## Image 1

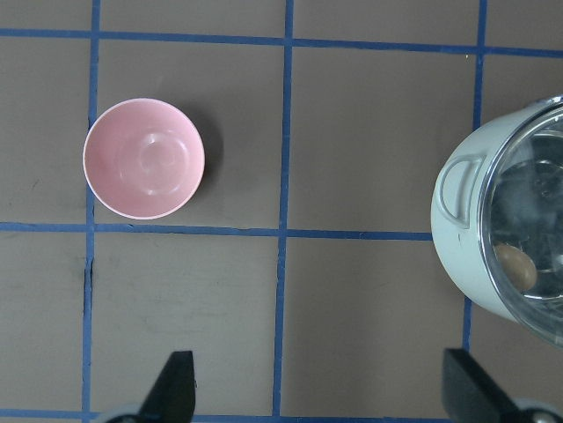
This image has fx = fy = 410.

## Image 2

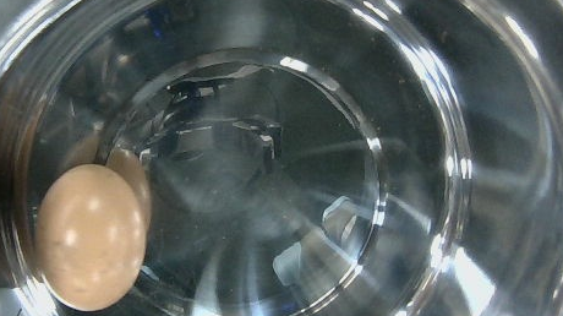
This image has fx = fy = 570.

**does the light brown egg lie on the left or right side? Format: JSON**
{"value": "left"}

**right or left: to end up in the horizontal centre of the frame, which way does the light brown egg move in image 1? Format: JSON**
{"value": "left"}

